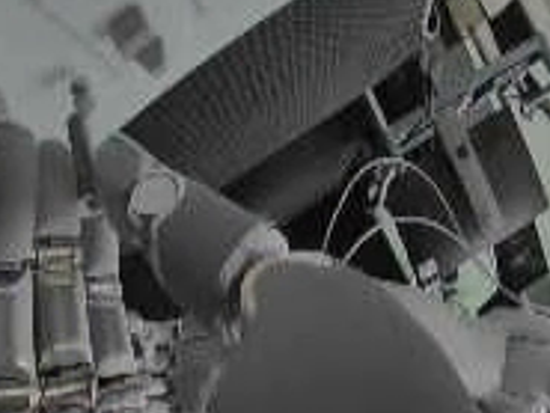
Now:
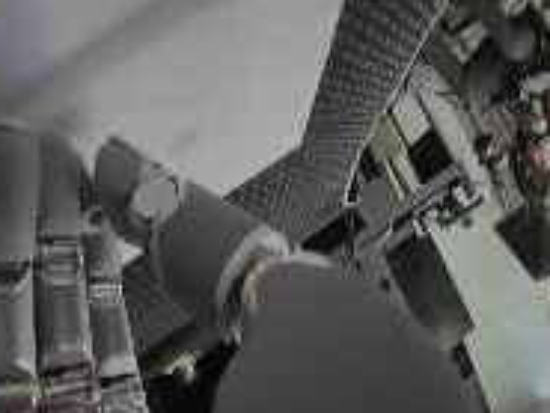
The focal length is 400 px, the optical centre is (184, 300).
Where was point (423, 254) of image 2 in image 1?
[501, 126]
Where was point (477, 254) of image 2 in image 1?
out of view
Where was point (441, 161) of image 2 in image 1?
[522, 33]
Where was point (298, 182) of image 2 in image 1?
out of view
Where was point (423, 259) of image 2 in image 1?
[501, 132]
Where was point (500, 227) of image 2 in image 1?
out of view
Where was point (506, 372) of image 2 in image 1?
out of view
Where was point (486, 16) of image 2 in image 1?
out of view
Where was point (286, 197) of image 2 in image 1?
[372, 6]
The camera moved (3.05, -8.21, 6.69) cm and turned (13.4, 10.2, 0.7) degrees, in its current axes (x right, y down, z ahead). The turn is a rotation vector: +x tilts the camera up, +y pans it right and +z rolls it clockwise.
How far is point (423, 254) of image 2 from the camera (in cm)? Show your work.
In image 1: (501, 126)
Lens distortion: too large to triangulate
Estimated depth ≈ 127.7 cm
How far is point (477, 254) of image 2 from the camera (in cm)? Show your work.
In image 1: out of view, so can't triangulate
Estimated depth ≈ 325.7 cm
